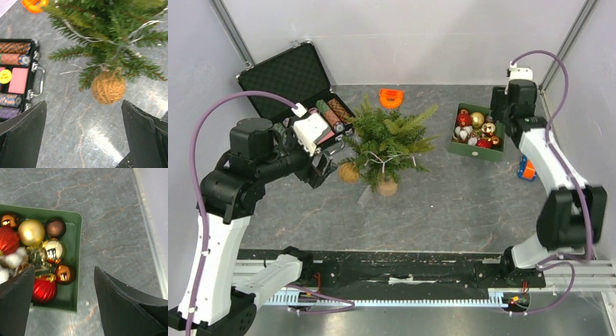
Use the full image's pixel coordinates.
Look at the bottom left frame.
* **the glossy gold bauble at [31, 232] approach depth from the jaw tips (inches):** 6
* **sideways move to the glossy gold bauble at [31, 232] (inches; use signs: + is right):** -3
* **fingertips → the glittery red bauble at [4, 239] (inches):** 7
